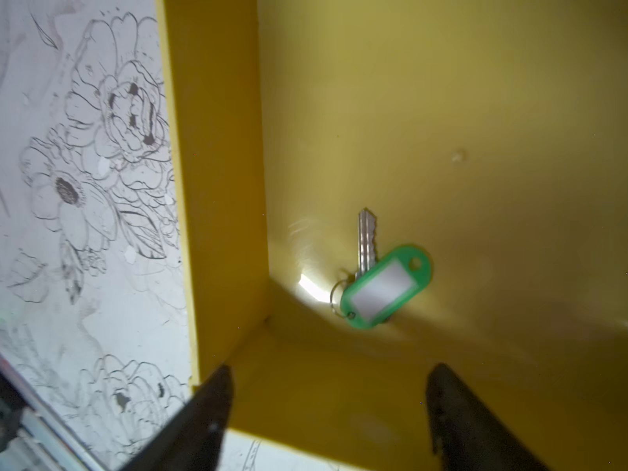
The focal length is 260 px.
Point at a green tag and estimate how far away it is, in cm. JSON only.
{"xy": [399, 277], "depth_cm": 12.5}
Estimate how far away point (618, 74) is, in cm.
9.4
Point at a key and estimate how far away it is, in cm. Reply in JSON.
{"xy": [367, 259], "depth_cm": 13.1}
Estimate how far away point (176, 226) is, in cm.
16.5
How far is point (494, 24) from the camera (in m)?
0.101
